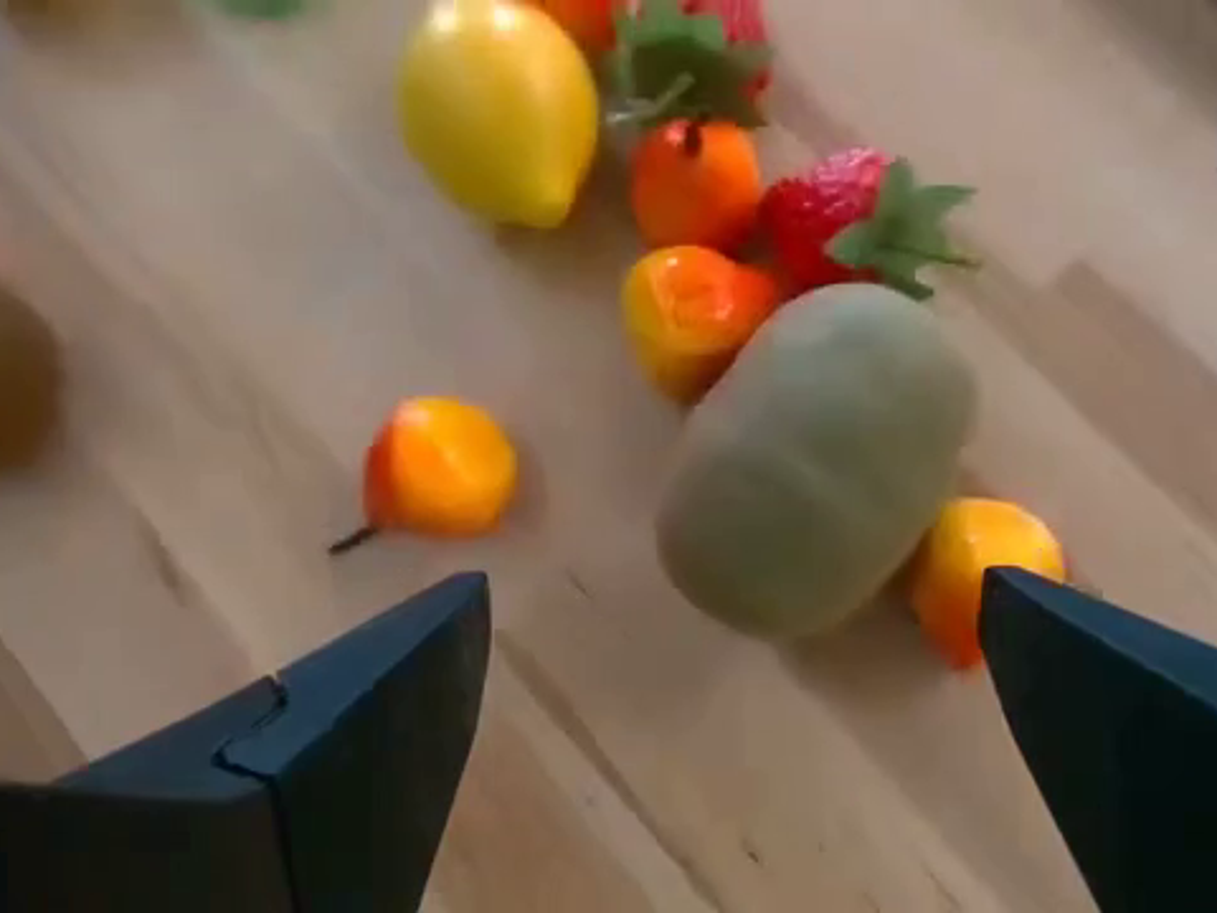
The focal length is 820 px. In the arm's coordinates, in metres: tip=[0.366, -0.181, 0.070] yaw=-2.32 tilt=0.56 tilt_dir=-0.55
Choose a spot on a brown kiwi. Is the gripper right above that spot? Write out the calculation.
Brown kiwi: pixel (817, 457)
Going straight down, the gripper lands at: (758, 602)
Error right in the image ~ 0.011 m
Error up in the image ~ 0.025 m
Image right, in the arm's axes = (cos(yaw), sin(yaw)) = (cos(-2.32), sin(-2.32)) = (-0.681, -0.732)
Image up, in the arm's axes = (-sin(yaw), cos(yaw)) = (0.732, -0.681)
Move = error right * image right + error up * image up = 0.011 * (-0.681, -0.732) + 0.025 * (0.732, -0.681) = (0.011, -0.025) m
New position = tip + move = (0.366, -0.181) + (0.011, -0.025) = (0.377, -0.206) m
Length of the move = sqrt(0.011**2 + (-0.025)**2) = 0.027 m
Lined up (within 0.02 m)? 0.027 >= 0.02, so no
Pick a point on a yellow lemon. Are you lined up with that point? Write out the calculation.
Yellow lemon: pixel (498, 102)
Going straight down, the gripper lands at: (758, 602)
Error right in the image ~ -0.052 m
Error up in the image ~ 0.102 m
Image right, in the arm's axes = (cos(yaw), sin(yaw)) = (cos(-2.32), sin(-2.32)) = (-0.681, -0.732)
Image up, in the arm's axes = (-sin(yaw), cos(yaw)) = (0.732, -0.681)
Move = error right * image right + error up * image up = -0.052 * (-0.681, -0.732) + 0.102 * (0.732, -0.681) = (0.110, -0.031) m
New position = tip + move = (0.366, -0.181) + (0.110, -0.031) = (0.476, -0.212) m
Length of the move = sqrt(0.110**2 + (-0.031)**2) = 0.114 m
Lined up (within 0.02 m)? 0.114 >= 0.02, so no
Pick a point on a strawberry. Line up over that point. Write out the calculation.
Strawberry: pixel (853, 216)
Going straight down, the gripper lands at: (758, 602)
Error right in the image ~ 0.020 m
Error up in the image ~ 0.077 m
Image right, in the arm's axes = (cos(yaw), sin(yaw)) = (cos(-2.32), sin(-2.32)) = (-0.681, -0.732)
Image up, in the arm's axes = (-sin(yaw), cos(yaw)) = (0.732, -0.681)
Move = error right * image right + error up * image up = 0.020 * (-0.681, -0.732) + 0.077 * (0.732, -0.681) = (0.043, -0.067) m
New position = tip + move = (0.366, -0.181) + (0.043, -0.067) = (0.409, -0.248) m
Length of the move = sqrt(0.043**2 + (-0.067)**2) = 0.080 m
Already lined up (within 0.02 m)? 0.080 >= 0.02, so no
